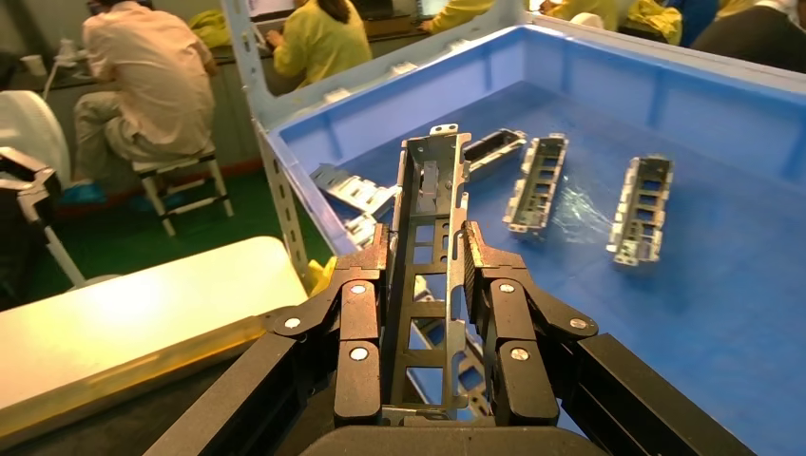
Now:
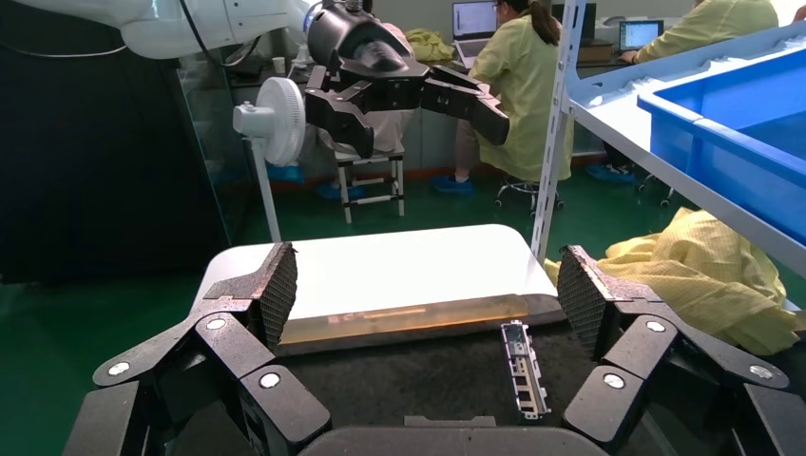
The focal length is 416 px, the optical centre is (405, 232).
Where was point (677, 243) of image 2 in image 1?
hidden
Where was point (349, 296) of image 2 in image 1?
[80, 359]
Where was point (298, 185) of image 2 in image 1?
[100, 205]
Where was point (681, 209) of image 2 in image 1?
hidden
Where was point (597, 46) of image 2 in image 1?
[395, 17]
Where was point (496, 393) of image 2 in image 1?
hidden
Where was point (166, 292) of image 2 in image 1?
out of view
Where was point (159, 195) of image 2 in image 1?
out of view
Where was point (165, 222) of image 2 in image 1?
out of view
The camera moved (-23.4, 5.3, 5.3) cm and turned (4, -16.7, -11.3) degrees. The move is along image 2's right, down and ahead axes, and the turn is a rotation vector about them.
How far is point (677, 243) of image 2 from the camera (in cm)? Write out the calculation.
In image 1: hidden, so can't triangulate
Estimated depth ≈ 68.7 cm
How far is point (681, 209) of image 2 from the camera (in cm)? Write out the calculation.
In image 1: hidden, so can't triangulate
Estimated depth ≈ 84.3 cm
